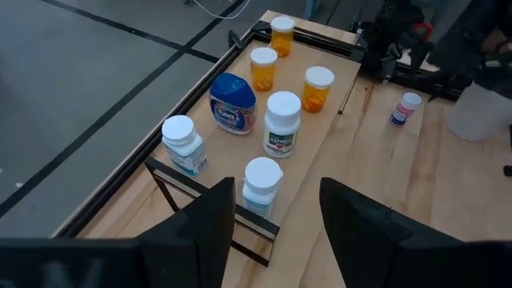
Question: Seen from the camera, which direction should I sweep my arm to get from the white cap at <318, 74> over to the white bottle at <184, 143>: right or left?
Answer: left

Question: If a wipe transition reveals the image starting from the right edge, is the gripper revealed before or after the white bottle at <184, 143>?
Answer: before

